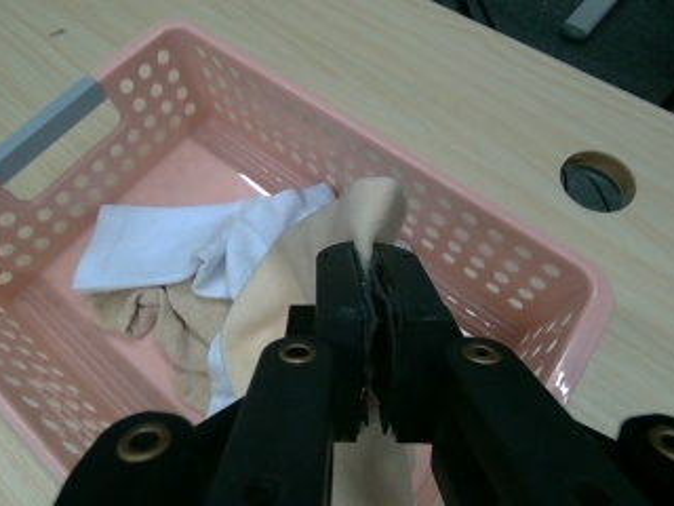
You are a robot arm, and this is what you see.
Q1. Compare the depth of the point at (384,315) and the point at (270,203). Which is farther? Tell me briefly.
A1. The point at (270,203).

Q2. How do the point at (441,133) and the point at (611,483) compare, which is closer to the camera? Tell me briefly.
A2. The point at (611,483), it seems.

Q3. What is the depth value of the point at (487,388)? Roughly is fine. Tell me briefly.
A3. 64 millimeters from the camera.

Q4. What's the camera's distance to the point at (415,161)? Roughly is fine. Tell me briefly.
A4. Somewhere near 231 millimeters.

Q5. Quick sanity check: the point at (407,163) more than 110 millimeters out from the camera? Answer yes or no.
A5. Yes.

